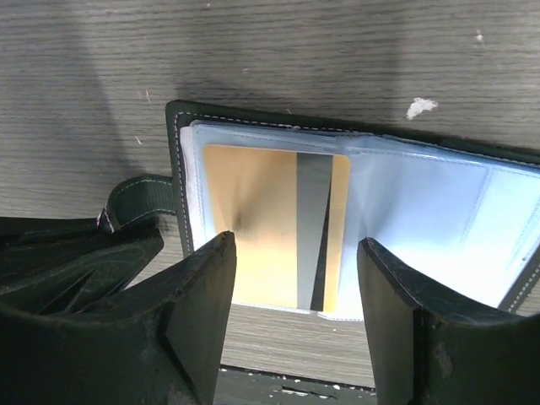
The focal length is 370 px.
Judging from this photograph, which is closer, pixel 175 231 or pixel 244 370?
pixel 175 231

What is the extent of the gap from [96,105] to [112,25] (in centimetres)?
3.6

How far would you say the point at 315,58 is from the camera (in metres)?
0.124

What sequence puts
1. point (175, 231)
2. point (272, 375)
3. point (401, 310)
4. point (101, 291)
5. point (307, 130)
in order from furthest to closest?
1. point (272, 375)
2. point (175, 231)
3. point (101, 291)
4. point (307, 130)
5. point (401, 310)

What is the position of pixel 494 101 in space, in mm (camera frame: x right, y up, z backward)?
(75, 34, -115)

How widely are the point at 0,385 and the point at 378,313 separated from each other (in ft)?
0.296

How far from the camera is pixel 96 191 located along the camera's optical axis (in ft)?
0.626

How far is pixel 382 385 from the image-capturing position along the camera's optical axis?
4.00 inches

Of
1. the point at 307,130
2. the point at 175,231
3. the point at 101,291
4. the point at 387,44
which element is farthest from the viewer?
the point at 175,231

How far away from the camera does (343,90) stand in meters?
0.127

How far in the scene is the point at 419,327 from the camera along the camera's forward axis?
0.070m

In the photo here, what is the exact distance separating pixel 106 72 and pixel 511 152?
156mm

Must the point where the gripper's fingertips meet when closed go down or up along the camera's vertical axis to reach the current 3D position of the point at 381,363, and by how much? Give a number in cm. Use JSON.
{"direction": "down", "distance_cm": 2.9}

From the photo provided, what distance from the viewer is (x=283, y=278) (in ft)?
0.553

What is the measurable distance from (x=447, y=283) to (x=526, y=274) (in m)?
0.032

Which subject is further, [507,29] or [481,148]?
[481,148]

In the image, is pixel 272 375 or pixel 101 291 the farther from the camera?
pixel 272 375

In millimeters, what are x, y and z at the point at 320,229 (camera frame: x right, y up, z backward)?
(21, -11, -149)

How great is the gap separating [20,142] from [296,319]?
0.168 m

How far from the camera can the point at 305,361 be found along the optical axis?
235 mm

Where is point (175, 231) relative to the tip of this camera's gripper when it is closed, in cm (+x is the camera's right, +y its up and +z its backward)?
(-5.8, 0.2, -4.3)

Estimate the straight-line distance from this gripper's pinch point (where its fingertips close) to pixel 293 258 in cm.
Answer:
1.4

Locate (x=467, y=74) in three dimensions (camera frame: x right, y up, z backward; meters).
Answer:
(0.065, 0.042, -0.113)

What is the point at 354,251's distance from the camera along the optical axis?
15.2 centimetres

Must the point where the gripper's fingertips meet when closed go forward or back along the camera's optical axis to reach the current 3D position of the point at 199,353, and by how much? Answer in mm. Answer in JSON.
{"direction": "back", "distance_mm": 49}

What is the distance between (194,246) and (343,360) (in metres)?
0.123

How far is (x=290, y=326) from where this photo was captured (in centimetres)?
21.6
